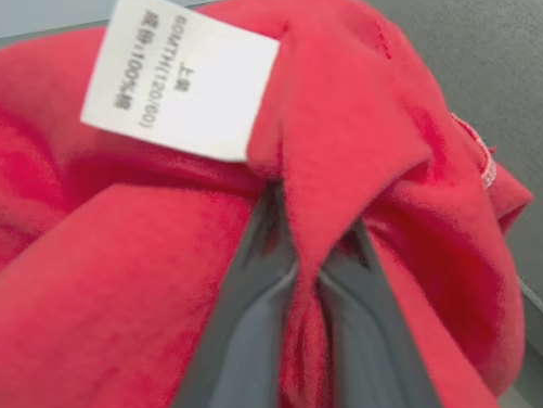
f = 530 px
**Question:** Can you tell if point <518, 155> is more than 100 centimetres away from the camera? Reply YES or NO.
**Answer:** NO

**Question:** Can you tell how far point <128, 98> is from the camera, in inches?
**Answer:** 3.8 inches

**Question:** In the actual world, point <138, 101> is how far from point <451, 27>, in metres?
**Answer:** 0.395 metres

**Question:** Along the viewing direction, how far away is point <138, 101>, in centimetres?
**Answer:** 9.7 centimetres

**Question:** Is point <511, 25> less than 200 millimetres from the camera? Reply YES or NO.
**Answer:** NO

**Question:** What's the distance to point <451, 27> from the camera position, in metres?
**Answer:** 0.427 metres

